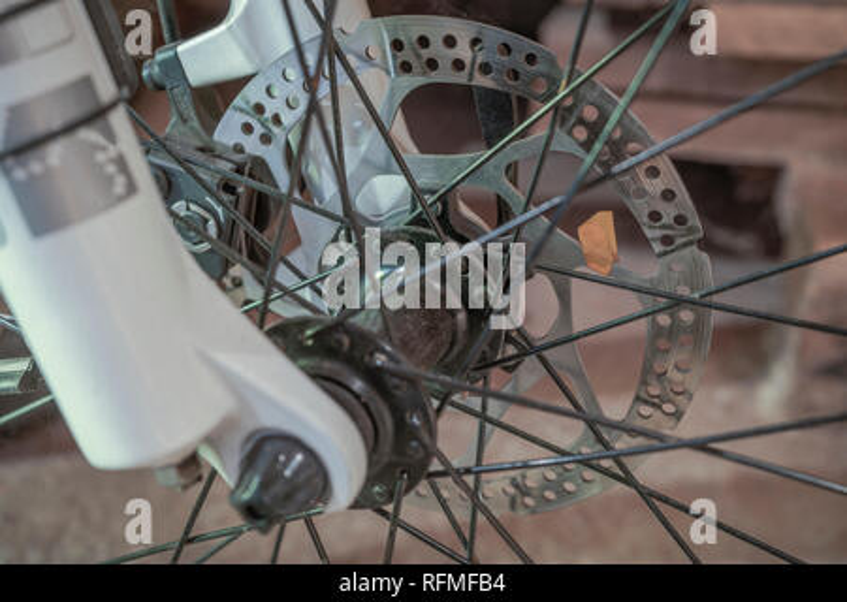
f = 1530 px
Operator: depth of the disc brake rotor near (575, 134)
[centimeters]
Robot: 46.0cm
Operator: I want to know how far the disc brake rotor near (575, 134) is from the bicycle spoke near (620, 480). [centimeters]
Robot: 11.0cm
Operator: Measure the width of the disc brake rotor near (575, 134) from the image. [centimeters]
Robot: 15.9cm
